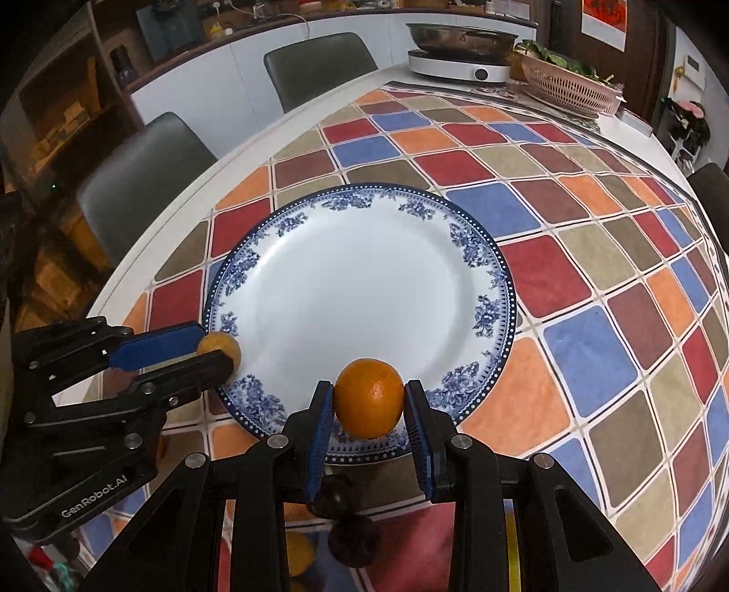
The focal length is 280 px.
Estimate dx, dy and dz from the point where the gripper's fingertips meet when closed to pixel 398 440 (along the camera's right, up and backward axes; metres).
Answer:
(0.014, -0.028, -0.004)

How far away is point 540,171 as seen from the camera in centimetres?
25.0

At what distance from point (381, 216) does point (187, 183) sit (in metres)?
0.66

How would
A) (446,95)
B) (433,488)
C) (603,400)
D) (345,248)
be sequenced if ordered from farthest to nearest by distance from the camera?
(446,95) > (345,248) > (603,400) > (433,488)

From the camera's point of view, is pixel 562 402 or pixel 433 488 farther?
pixel 562 402

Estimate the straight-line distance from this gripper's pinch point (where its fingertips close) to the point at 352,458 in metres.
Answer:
0.04

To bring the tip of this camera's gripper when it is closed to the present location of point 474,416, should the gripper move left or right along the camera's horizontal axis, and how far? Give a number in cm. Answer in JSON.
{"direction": "right", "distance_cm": 5.9}

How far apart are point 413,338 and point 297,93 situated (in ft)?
2.46

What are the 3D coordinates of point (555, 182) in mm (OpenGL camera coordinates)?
(209, 147, -239)

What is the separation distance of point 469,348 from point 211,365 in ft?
0.46

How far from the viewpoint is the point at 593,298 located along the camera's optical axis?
0.17 m

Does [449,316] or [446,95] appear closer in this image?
[449,316]

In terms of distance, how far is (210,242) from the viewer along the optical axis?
25.1 cm

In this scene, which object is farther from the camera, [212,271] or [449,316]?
[212,271]

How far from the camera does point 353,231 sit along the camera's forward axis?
8.65 inches

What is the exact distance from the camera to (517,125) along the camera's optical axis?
31.6 cm

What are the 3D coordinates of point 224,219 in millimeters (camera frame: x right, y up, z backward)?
(-158, 103, -267)

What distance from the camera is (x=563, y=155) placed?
0.27m

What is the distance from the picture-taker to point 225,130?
2.415 feet

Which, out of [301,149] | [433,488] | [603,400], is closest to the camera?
[433,488]

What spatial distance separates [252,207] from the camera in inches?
10.54

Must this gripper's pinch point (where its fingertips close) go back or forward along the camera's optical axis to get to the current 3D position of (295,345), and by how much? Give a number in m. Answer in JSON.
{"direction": "forward", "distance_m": 0.049}

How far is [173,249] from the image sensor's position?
0.26 m

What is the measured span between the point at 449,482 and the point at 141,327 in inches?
11.35

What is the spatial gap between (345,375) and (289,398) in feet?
0.20

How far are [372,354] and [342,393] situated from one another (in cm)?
5.9

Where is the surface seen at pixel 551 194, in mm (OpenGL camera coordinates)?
(190, 124, -229)
